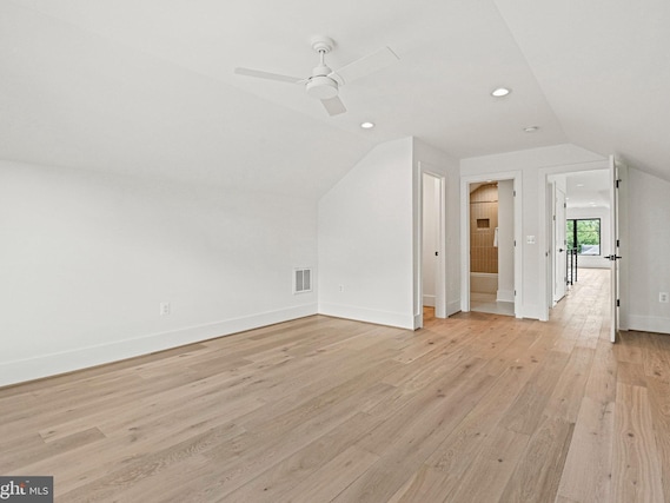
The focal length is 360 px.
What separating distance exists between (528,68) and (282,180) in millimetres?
3020

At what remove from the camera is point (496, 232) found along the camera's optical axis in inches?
276

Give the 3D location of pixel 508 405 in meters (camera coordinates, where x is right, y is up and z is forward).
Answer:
(1.18, -1.05, 2.43)

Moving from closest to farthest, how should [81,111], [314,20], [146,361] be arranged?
[314,20] < [81,111] < [146,361]

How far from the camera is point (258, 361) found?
3456mm

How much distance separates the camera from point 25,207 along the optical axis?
3.05 m

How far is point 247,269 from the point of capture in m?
4.66

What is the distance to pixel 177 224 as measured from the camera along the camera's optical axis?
3977 mm

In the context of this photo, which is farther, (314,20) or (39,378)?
(39,378)

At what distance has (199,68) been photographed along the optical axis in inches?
109

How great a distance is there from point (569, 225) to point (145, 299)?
16436 millimetres

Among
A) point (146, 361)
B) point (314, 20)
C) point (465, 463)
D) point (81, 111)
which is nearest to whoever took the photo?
point (465, 463)

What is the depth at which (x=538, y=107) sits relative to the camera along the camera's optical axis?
11.3 ft

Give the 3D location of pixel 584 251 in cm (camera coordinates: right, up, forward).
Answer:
(1040, 0, 1468)

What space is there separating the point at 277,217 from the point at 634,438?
420cm

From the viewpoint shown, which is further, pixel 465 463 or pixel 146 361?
pixel 146 361

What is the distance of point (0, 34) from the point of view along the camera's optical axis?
84.3 inches

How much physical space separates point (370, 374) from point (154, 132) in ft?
9.23

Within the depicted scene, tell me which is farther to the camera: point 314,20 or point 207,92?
point 207,92

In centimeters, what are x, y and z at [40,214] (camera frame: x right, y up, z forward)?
(-244, 30, 311)

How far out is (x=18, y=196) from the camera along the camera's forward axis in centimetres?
301

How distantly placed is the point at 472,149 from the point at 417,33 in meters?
3.10

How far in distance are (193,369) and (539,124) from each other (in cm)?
434
